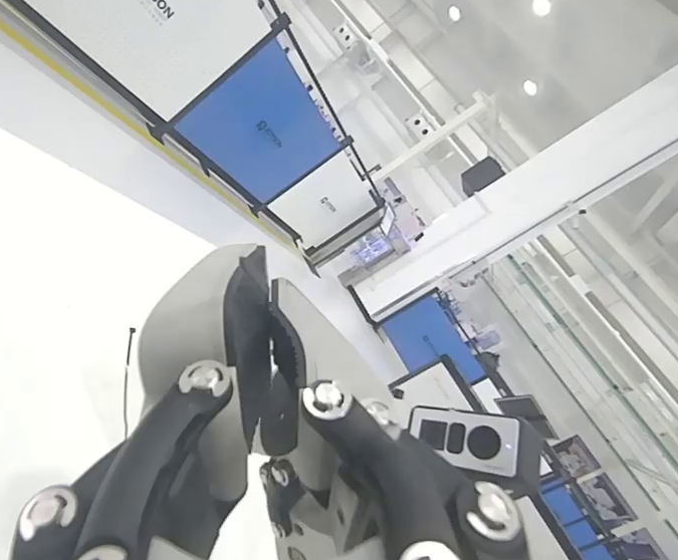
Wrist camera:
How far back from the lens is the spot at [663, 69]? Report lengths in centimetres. About 397.6 cm.
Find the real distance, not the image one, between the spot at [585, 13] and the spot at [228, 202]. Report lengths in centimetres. I get 359.9 cm.
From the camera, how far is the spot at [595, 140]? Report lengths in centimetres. Depth: 350.3 cm.
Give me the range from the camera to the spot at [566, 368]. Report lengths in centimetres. Somewhere near 558.7 cm.
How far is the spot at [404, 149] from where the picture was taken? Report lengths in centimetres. Depth: 561.5 cm.
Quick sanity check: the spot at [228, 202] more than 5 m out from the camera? Nope
